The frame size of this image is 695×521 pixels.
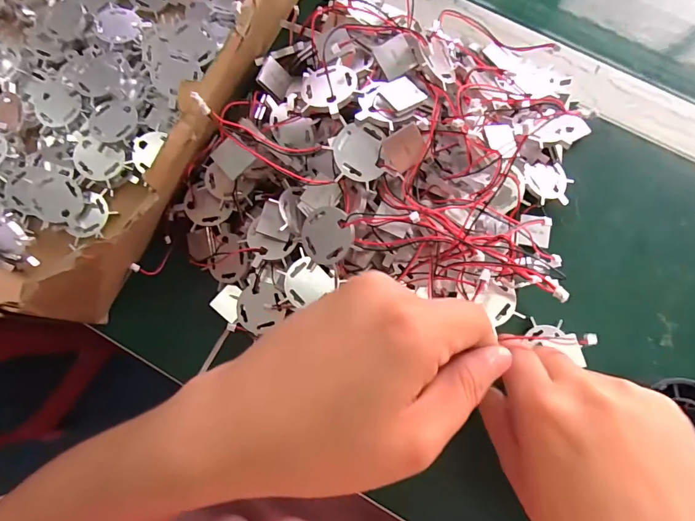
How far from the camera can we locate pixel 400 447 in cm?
12.4

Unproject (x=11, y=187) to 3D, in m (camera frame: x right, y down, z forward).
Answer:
(-0.223, -0.048, 0.263)

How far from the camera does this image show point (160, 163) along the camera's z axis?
19.6cm

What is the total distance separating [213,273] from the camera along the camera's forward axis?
0.26 metres

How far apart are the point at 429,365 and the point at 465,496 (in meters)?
0.24

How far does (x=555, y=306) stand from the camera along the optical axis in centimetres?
25.6

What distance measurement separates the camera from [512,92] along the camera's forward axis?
0.802 ft

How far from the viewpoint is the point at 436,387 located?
14.2 centimetres

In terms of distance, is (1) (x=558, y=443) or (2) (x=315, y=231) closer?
(1) (x=558, y=443)

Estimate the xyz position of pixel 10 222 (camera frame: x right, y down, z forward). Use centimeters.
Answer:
(-20.8, -2.4, 24.5)

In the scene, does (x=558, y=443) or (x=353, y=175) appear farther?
(x=353, y=175)

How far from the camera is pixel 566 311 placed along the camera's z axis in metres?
0.26

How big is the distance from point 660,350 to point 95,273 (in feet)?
1.09

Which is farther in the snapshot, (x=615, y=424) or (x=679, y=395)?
(x=679, y=395)

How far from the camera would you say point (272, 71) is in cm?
25.5

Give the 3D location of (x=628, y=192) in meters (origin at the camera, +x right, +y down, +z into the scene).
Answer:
(0.192, -0.046, 0.271)

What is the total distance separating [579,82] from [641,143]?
61 mm

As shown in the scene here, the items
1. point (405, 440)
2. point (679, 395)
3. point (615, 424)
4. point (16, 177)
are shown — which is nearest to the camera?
point (405, 440)

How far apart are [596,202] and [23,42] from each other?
42.4 cm

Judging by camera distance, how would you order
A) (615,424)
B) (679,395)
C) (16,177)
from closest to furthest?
(615,424) < (679,395) < (16,177)

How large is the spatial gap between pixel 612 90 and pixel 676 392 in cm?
20.6

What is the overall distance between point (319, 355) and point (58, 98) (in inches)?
11.17

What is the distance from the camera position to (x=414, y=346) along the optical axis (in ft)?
0.41
